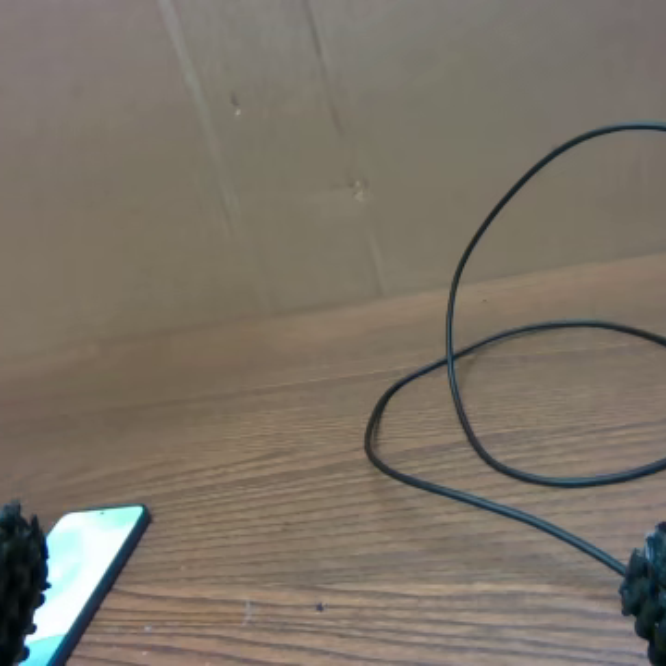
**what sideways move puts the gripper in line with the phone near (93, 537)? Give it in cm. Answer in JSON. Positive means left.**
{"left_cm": 17.8}

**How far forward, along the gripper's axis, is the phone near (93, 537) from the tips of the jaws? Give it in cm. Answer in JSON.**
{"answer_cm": 23.7}

